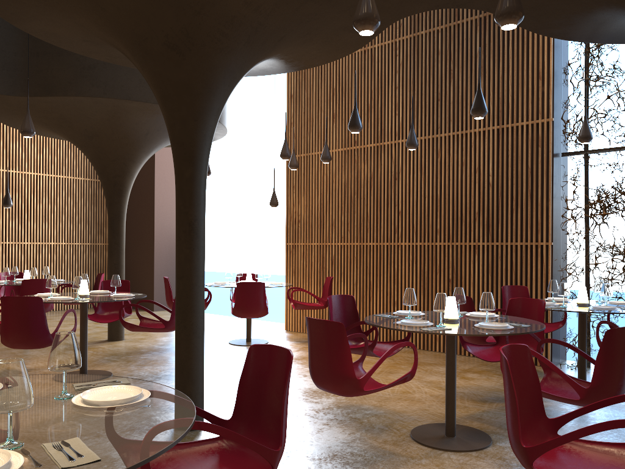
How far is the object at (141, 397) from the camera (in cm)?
242.2
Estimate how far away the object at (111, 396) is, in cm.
242.2
